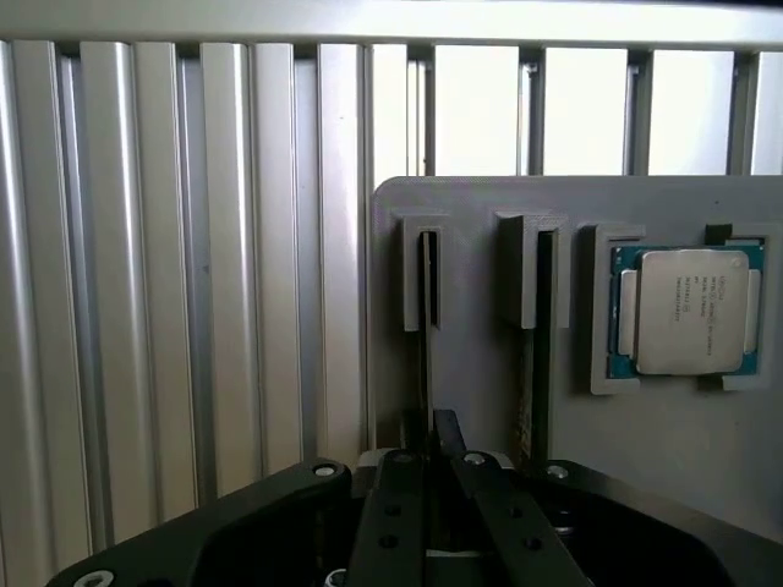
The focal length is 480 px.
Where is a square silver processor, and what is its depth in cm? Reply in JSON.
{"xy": [691, 287], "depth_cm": 15.7}
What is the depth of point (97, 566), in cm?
7.3
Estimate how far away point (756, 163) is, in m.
0.179
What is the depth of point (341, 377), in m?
0.177
